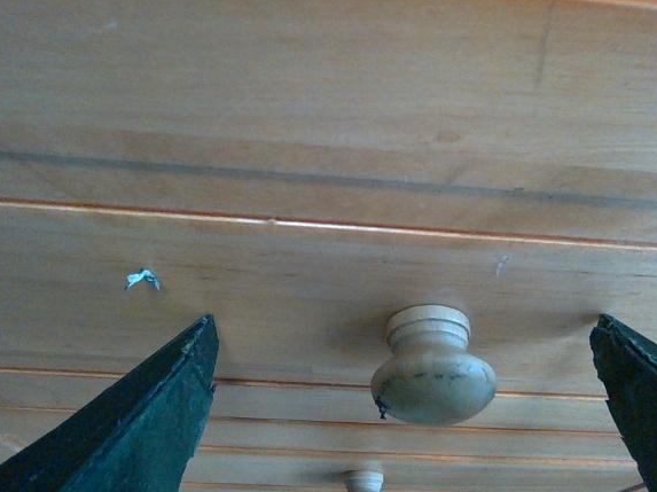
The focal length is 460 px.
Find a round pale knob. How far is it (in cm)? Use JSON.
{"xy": [433, 369], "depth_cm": 8.5}
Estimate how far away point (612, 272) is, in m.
0.09
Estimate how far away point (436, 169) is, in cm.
7.0
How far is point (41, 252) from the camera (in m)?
0.09
